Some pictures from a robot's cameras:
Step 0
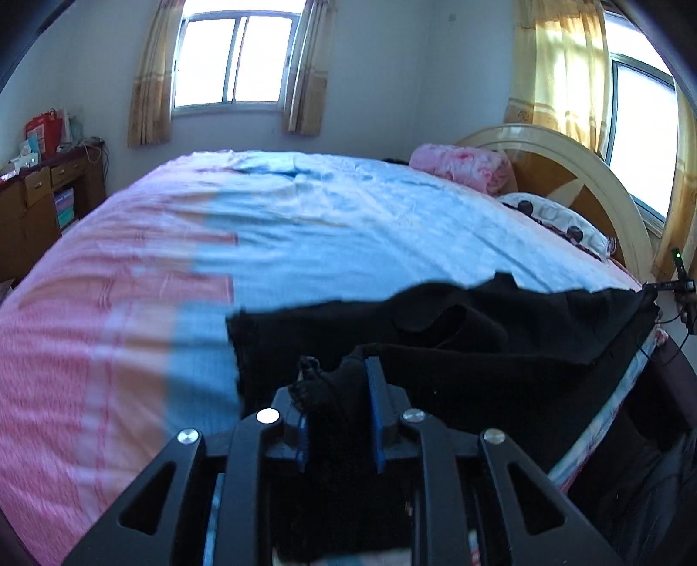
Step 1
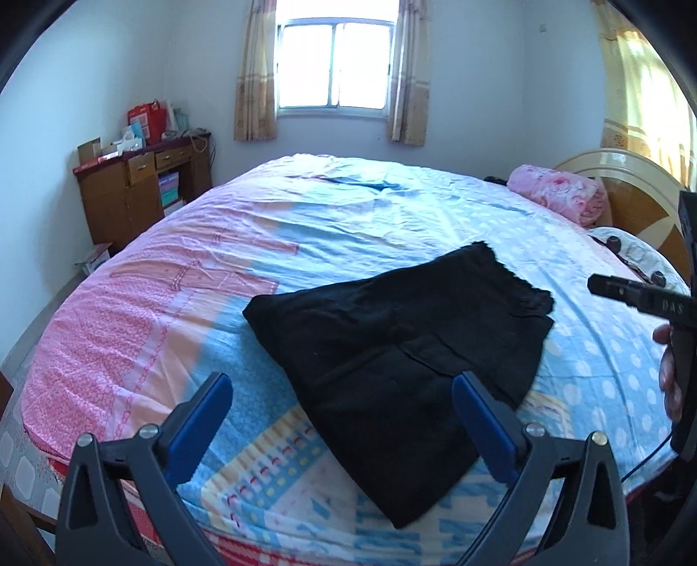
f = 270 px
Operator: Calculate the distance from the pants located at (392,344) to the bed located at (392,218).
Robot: 15.8 inches
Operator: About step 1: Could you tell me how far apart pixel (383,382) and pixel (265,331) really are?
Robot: 4.3 inches
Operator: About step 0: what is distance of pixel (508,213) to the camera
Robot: 34.3 inches
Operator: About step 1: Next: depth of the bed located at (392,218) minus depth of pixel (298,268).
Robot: 7.6 inches
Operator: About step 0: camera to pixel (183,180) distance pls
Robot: 18.6 inches
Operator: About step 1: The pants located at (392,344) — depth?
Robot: 8.6 inches
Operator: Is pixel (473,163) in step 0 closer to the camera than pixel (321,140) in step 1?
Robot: yep
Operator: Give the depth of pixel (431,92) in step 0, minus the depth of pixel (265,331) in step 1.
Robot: 62.4 inches
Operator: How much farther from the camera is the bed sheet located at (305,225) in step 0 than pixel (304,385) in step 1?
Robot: 8.4 inches
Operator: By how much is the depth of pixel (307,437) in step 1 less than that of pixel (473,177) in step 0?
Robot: 39.2 inches
